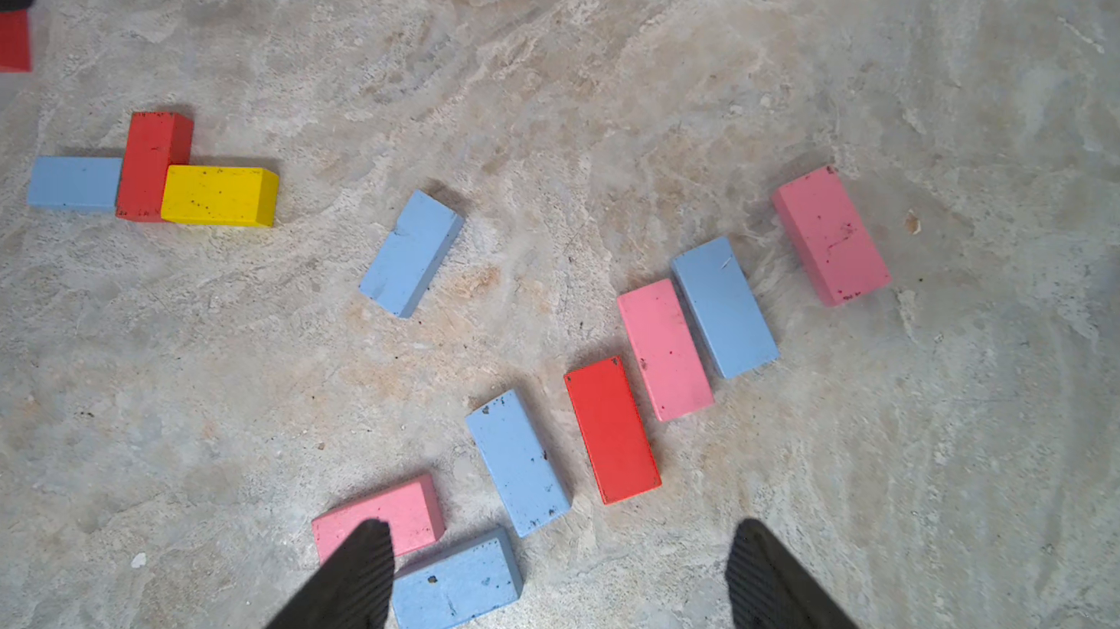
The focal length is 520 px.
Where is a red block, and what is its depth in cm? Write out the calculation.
Position in the image: (148, 163)
Edge pixels: (144, 222), (165, 112)
Size in pixels = sqrt((165 - 144)^2 + (222 - 112)^2) = 112 px
Real size ≈ 6.2 cm
Depth = focal length * real size / size in pixels = 520 * 6.2 / 112 = 28.8 cm
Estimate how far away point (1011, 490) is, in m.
0.238
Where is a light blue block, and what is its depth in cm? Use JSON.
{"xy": [74, 182], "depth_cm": 30.9}
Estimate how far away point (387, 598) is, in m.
0.092
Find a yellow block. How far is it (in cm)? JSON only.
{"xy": [220, 196], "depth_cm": 29.5}
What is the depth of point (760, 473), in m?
0.252
